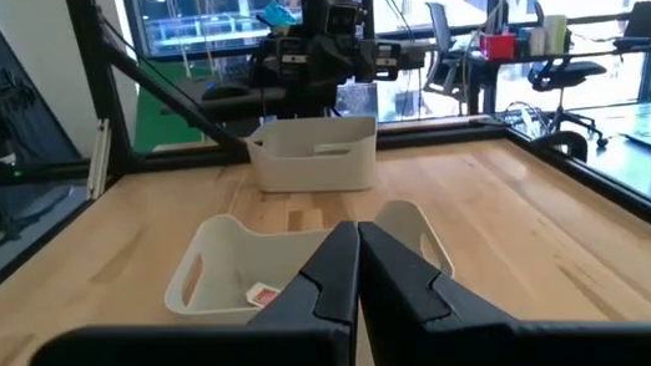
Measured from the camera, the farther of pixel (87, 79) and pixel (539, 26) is pixel (539, 26).
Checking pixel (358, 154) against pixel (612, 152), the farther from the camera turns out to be pixel (612, 152).
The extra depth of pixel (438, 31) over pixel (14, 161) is 2171 mm.
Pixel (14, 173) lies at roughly 758 mm from the camera.
